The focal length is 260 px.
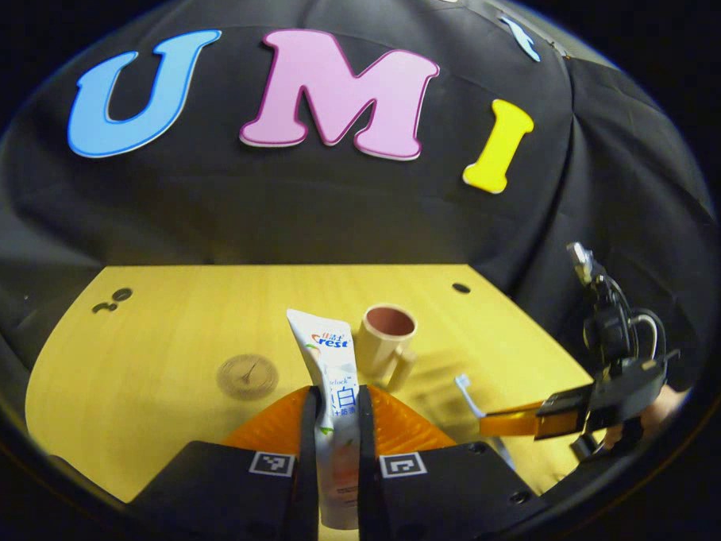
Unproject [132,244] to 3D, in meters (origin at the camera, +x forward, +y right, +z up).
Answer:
(0.411, -0.527, 0.077)

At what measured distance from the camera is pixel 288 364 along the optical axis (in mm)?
345

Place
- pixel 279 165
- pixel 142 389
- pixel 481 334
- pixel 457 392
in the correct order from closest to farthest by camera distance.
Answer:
pixel 142 389 → pixel 457 392 → pixel 279 165 → pixel 481 334

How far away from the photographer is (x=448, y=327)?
480 millimetres

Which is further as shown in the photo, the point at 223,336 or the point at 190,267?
the point at 190,267

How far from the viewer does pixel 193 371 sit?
285 mm

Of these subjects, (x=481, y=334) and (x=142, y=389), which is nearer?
(x=142, y=389)

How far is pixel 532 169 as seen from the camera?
22.20 inches

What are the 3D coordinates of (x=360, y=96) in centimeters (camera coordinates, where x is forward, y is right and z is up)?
(36.5, 0.8, 36.3)

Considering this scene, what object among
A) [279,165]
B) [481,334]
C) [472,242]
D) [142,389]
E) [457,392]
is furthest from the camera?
[472,242]

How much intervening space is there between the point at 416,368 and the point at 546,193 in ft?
2.44

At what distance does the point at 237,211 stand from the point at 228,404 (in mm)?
398

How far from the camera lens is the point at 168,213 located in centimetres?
40.3

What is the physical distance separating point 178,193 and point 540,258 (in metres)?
1.05

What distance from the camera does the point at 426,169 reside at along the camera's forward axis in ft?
1.65

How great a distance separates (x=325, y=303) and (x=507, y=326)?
16.48 inches

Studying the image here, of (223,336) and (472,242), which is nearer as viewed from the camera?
(223,336)

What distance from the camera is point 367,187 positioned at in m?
0.50

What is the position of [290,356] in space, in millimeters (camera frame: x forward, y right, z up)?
(359, -106, -149)

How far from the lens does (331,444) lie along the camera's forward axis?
94 millimetres

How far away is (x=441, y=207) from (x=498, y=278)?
40.8cm

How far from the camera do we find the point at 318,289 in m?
0.53

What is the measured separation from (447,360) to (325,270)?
1.173 feet
